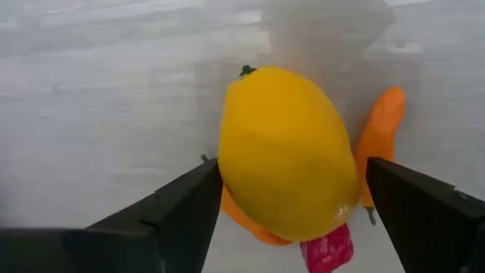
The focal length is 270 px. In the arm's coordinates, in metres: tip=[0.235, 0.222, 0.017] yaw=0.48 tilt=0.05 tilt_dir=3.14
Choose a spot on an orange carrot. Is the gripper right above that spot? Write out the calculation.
Orange carrot: at (378, 140)
Going straight down, the gripper lands at: (293, 173)
Gap right in the image ≈ 0.037 m
Gap up in the image ≈ 0.011 m
Image right, in the arm's axes = (cos(yaw), sin(yaw)) = (cos(0.48), sin(0.48)) = (0.887, 0.462)
Image up, in the arm's axes = (-sin(yaw), cos(yaw)) = (-0.462, 0.887)
Move = gap right × image right + gap up × image up = 0.037 × (0.887, 0.462) + 0.011 × (-0.462, 0.887) = (0.028, 0.027) m
Target = tip + move = (0.235, 0.222) + (0.028, 0.027) = (0.263, 0.249) m
Length of the move = √(0.028² + 0.027²) = 0.039 m
Lined up (within 0.02 m)? 0.039 ≥ 0.02, so no
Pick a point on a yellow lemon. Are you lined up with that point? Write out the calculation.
Yellow lemon: at (286, 153)
Going straight down, the gripper lands at: (293, 173)
Gap right in the image ≈ -0.004 m
Gap up in the image ≈ 0.017 m
Image right, in the arm's axes = (cos(yaw), sin(yaw)) = (cos(0.48), sin(0.48)) = (0.887, 0.462)
Image up, in the arm's axes = (-sin(yaw), cos(yaw)) = (-0.462, 0.887)
Move = gap right × image right + gap up × image up = -0.004 × (0.887, 0.462) + 0.017 × (-0.462, 0.887) = (-0.011, 0.013) m
Target = tip + move = (0.235, 0.222) + (-0.011, 0.013) = (0.224, 0.235) m
Length of the move = √((-0.011)² + 0.013²) = 0.017 m
Lined up (within 0.02 m)? 0.017 < 0.02, so yes
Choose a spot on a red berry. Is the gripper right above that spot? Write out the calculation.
Red berry: at (328, 248)
Going straight down, the gripper lands at: (293, 173)
Gap right in the image ≈ 0.016 m
Gap up in the image ≈ -0.038 m
Image right, in the arm's axes = (cos(yaw), sin(yaw)) = (cos(0.48), sin(0.48)) = (0.887, 0.462)
Image up, in the arm's axes = (-sin(yaw), cos(yaw)) = (-0.462, 0.887)
Move = gap right × image right + gap up × image up = 0.016 × (0.887, 0.462) + (-0.038) × (-0.462, 0.887) = (0.032, -0.026) m
Target = tip + move = (0.235, 0.222) + (0.032, -0.026) = (0.267, 0.196) m
Length of the move = √(0.032² + (-0.026)²) = 0.041 m
Lined up (within 0.02 m)? 0.041 ≥ 0.02, so no
